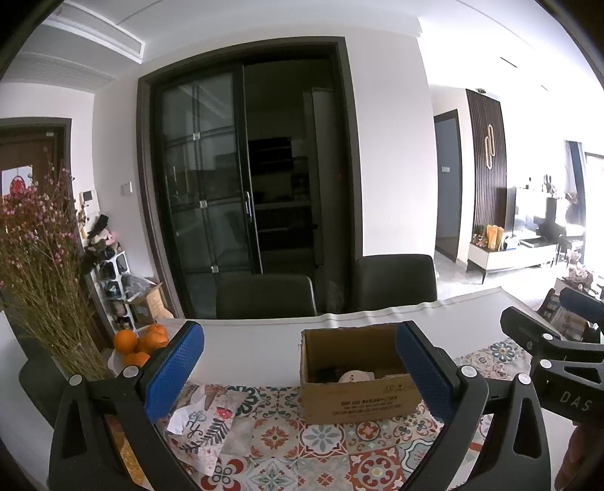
<question>Point [174, 329] vs the crumpled patterned wrapper at [206, 425]: is the first one nearer the camera? True or false?</question>
<answer>false</answer>
<question>Can you tell how far point [333, 192] is from the camera in centimeters? A rough figure will do. Number only.</question>
<answer>165</answer>
<question>How far back from the lens is point [341, 330] in centimeters? A rough figure will do. Number only.</question>
<answer>46</answer>
